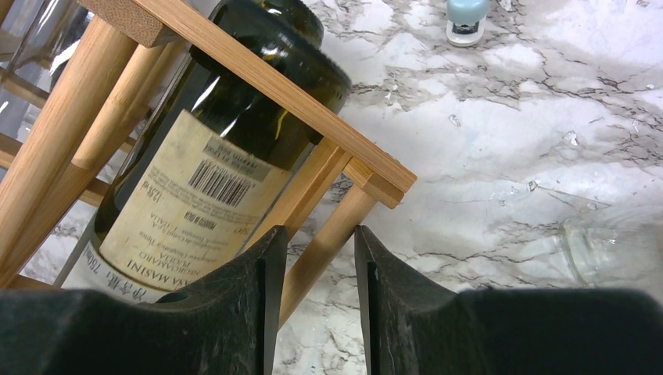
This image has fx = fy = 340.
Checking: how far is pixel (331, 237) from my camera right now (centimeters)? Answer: 14.9cm.
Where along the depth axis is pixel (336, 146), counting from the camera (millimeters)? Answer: 142mm.
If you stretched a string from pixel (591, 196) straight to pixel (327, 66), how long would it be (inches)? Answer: 9.0in.
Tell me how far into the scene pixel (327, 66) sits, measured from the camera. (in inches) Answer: 5.5in.
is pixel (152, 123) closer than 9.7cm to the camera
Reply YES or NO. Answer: NO.
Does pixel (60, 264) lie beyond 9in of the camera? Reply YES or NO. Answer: YES.
